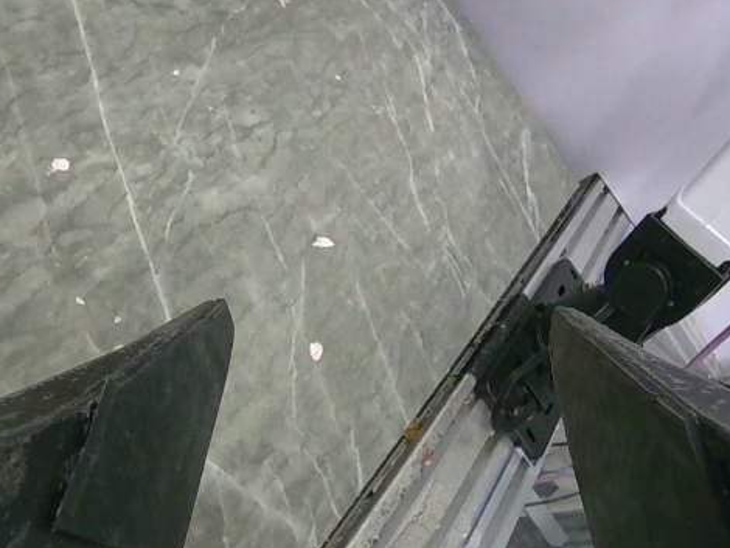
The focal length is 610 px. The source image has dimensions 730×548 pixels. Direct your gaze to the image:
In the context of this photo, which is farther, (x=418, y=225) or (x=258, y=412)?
(x=418, y=225)

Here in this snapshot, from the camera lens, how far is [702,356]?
26.16 inches

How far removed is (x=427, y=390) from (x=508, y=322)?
0.113 m

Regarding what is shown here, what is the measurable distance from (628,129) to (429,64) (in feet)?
0.838

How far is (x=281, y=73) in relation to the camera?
41.3cm

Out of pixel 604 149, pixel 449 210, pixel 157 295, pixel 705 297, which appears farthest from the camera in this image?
pixel 604 149

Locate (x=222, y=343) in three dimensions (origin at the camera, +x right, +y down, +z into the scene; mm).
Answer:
(-34, 17, 150)

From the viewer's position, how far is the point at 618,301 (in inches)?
15.65

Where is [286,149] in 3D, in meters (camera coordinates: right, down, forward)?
(-0.050, -0.080, 0.390)

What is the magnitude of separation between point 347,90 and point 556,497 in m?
0.802

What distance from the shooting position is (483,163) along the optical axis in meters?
0.540

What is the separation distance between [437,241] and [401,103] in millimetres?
124

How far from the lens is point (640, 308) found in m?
0.386

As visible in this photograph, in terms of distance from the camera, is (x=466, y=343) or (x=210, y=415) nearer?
(x=210, y=415)

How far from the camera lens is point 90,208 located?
0.960 ft

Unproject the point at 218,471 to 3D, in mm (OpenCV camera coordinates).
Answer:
(-67, 90, 286)

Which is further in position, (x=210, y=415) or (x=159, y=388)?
(x=210, y=415)

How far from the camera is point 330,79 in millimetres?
445

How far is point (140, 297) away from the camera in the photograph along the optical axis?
11.52 inches

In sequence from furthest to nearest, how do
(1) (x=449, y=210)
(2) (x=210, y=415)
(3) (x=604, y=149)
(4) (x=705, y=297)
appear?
1. (3) (x=604, y=149)
2. (1) (x=449, y=210)
3. (4) (x=705, y=297)
4. (2) (x=210, y=415)

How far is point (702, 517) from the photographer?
0.250 feet

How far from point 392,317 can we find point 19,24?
0.851ft
